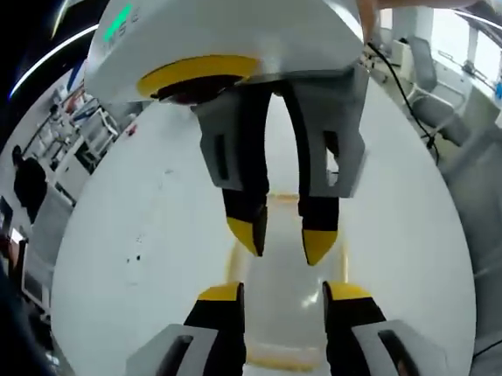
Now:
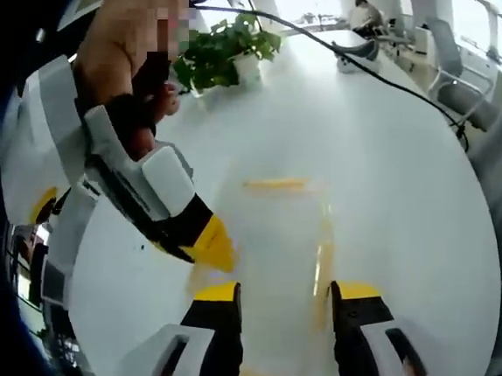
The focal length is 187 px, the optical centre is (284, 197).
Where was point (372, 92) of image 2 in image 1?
hidden
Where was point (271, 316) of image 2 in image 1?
[284, 312]
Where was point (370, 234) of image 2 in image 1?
[360, 236]
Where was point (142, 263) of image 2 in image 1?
[136, 274]
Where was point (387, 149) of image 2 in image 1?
[369, 164]
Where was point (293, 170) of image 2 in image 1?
[288, 181]
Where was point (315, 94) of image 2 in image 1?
hidden
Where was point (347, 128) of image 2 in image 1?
hidden
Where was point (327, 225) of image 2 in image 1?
hidden
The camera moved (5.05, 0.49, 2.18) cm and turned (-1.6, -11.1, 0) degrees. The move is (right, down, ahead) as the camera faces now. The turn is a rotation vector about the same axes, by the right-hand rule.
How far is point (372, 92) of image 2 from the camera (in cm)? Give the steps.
Same point in image 1: hidden, so can't triangulate
Estimated depth: about 35.1 cm
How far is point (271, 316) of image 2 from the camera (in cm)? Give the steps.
Same point in image 1: (284, 312)
Lens distortion: too large to triangulate
Estimated depth: about 16.9 cm
